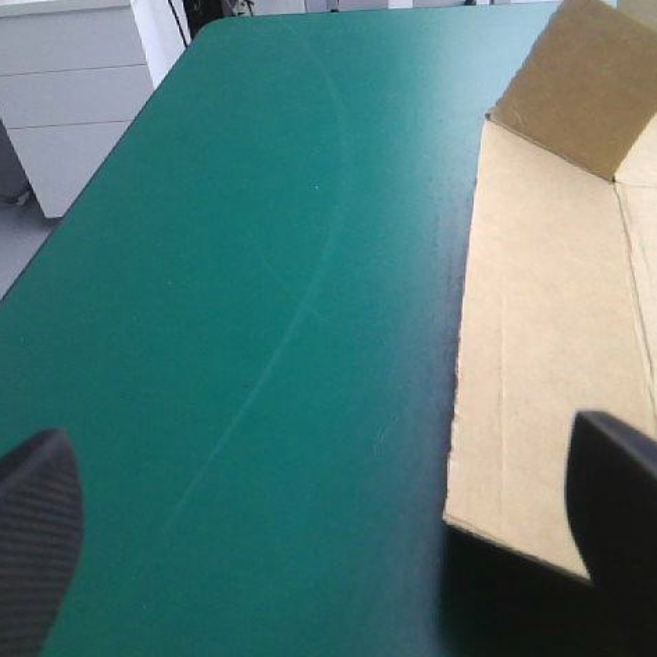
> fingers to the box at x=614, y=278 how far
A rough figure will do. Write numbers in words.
Thirty-one centimetres.
